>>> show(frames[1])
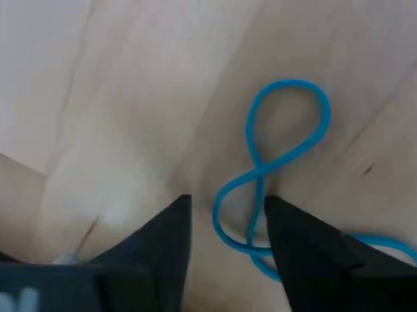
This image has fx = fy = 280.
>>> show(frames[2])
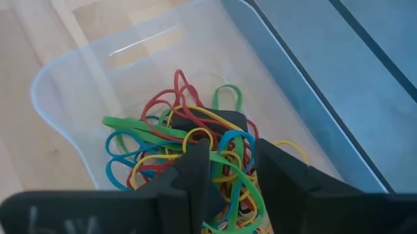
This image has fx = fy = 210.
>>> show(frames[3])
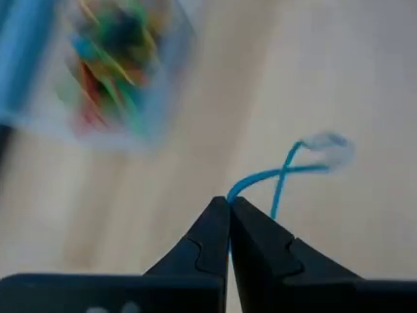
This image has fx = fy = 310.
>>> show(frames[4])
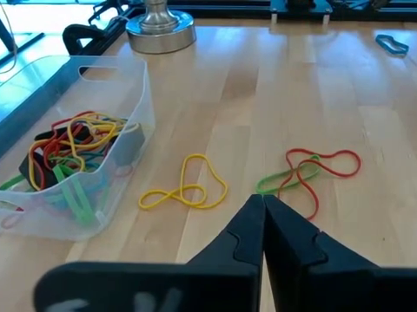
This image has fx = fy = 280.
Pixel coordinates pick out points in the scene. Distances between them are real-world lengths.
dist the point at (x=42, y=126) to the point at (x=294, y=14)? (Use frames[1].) The distance is about 91 mm.
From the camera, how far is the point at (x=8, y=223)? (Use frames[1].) Around 120 mm.
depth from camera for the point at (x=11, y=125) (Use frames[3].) Roughly 308 mm from the viewpoint.
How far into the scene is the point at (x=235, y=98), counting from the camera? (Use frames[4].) The depth is 390 mm.
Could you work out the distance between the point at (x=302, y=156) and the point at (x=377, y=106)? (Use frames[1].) Around 25 mm.
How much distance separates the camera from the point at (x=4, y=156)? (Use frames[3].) Somewhere near 303 mm.
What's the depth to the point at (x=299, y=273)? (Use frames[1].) 78 mm.
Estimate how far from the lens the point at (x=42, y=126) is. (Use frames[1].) Looks like 99 mm.
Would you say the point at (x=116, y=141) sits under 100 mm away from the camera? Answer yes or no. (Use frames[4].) No
